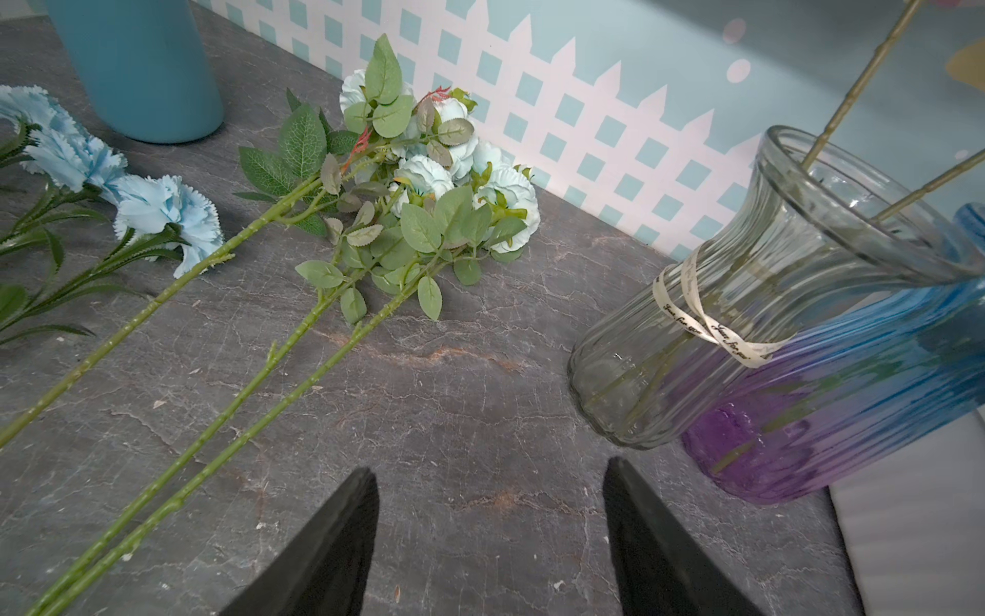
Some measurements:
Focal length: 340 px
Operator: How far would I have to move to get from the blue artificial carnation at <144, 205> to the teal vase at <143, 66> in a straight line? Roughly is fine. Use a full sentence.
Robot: Going straight from the blue artificial carnation at <144, 205> to the teal vase at <143, 66> covers 0.14 m.
